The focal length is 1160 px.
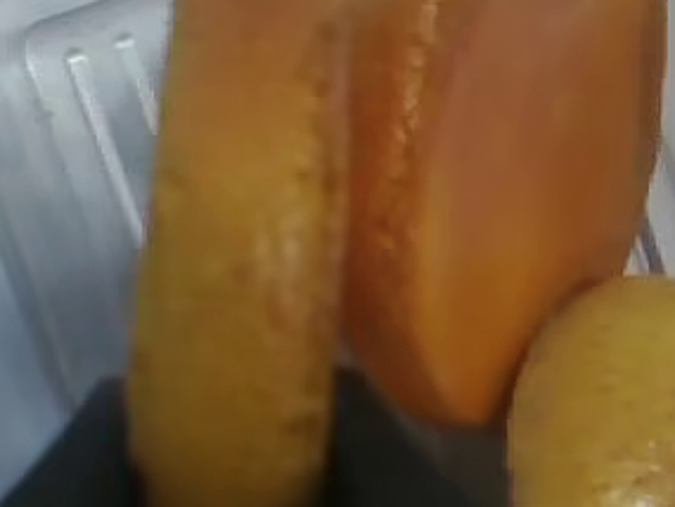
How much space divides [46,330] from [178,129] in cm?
15.8

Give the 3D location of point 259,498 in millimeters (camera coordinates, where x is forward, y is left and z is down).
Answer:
(97, 7, 20)

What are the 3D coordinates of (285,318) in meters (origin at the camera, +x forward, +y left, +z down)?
(0.093, 0.004, 0.005)

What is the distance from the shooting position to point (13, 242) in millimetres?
239

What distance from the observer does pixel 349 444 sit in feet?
0.328

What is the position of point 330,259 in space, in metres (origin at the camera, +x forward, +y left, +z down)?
(0.096, 0.001, 0.000)

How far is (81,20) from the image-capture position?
233 millimetres

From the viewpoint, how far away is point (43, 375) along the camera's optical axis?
0.244 metres

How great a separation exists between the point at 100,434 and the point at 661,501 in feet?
0.299

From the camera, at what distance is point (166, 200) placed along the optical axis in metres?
0.094

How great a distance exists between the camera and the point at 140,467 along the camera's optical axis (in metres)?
0.097

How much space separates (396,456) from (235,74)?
3.4cm

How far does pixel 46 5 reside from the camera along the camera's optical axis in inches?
9.12

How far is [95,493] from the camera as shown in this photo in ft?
0.293

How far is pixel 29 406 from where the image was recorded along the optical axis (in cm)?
24.5
